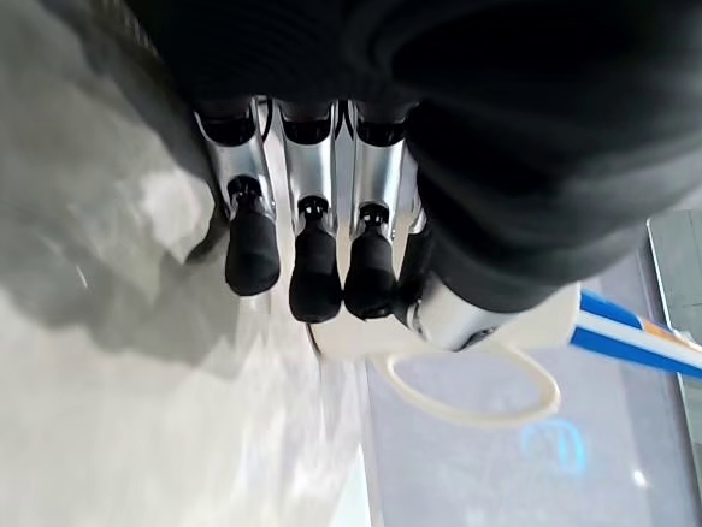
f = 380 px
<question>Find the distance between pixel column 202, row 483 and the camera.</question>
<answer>11.2 centimetres</answer>
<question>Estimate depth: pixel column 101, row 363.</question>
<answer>8.1 centimetres</answer>
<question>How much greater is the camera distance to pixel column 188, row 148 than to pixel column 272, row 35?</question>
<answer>5.7 centimetres</answer>
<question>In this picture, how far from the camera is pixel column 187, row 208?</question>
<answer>11.3 centimetres</answer>
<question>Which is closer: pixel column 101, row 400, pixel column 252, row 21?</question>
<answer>pixel column 252, row 21</answer>
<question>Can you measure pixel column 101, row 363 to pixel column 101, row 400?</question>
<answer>0.8 centimetres</answer>
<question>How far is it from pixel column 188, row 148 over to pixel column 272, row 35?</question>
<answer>6.8 centimetres</answer>
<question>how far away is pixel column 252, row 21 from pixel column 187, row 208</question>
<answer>6.7 centimetres</answer>
